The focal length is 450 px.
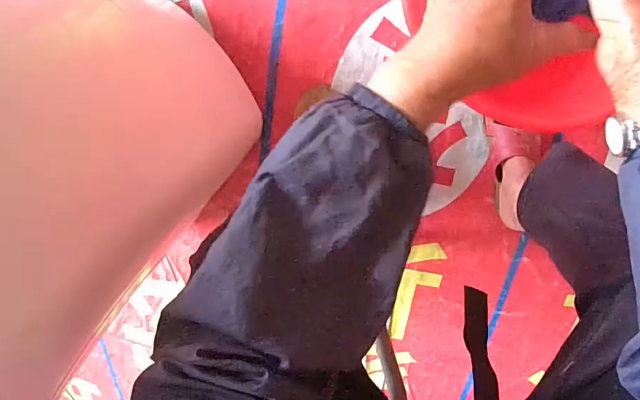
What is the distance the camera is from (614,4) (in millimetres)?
196

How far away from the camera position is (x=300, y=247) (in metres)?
0.227

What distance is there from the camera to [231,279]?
0.222 metres

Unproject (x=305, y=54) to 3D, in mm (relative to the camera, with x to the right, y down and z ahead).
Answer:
(-34, -243, 724)

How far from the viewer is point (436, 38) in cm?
22.9

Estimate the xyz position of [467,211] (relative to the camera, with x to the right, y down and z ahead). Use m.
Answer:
(0.268, 0.020, 0.778)

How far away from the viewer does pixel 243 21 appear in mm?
723

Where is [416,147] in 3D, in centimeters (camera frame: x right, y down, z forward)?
(4.9, -2.7, 22.5)

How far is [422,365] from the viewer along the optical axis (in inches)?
37.36

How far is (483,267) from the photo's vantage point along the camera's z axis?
79.3 cm

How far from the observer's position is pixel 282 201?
0.222 metres

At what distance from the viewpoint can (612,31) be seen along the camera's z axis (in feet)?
0.665
